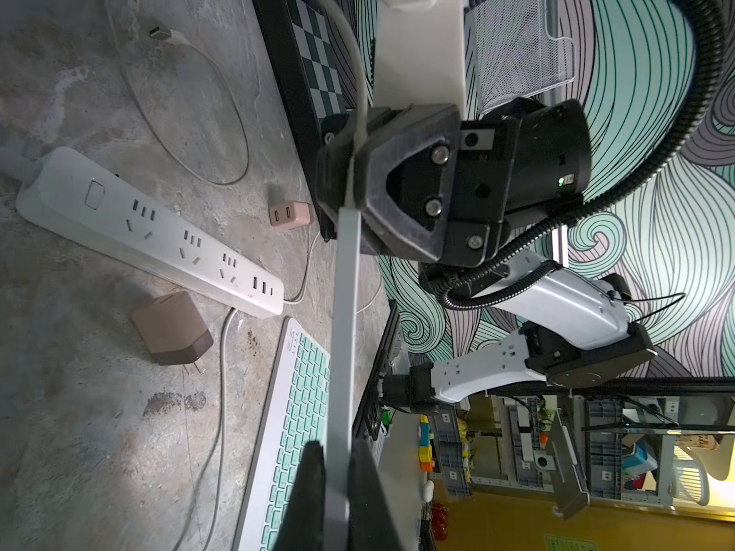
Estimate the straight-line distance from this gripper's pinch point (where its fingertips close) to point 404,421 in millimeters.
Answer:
820

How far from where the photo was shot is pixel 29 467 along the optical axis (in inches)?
5.61

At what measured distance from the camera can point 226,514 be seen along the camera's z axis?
0.852 feet

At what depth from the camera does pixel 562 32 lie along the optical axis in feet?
2.037

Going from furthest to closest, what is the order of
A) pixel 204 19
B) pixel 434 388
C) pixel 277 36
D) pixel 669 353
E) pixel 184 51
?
pixel 669 353 → pixel 434 388 → pixel 277 36 → pixel 204 19 → pixel 184 51

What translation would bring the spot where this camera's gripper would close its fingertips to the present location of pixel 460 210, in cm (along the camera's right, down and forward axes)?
(5.9, -8.4, 7.7)

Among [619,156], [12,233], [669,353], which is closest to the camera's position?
[12,233]

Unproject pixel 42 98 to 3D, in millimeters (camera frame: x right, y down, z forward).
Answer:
(-203, -103, 171)

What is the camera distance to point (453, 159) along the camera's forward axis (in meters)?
0.157

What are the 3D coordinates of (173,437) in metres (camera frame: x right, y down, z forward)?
(-0.151, 0.119, 0.222)

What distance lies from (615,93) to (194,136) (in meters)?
0.753

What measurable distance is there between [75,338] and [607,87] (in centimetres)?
86.9

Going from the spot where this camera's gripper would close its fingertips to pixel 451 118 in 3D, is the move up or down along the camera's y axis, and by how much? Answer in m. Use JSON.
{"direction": "up", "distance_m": 0.120}

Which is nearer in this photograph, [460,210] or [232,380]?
[460,210]

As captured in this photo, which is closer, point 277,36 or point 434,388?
point 277,36

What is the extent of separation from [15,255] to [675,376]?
1.176m

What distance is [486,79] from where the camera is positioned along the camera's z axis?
2.116 feet

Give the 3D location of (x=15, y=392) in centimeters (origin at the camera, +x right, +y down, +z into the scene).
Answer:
(-18.7, 5.8, 14.2)

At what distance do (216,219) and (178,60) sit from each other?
14.2 cm

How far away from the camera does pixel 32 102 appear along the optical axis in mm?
166

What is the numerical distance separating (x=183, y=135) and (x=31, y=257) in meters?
0.162

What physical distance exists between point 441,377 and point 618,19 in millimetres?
676

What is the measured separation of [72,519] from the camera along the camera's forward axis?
0.157 metres

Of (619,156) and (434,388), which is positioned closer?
(434,388)

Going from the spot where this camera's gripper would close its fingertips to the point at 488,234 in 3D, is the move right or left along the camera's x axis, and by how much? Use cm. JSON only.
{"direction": "right", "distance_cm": 7.4}

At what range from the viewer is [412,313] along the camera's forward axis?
3.072 feet

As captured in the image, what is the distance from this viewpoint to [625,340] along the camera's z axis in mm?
373
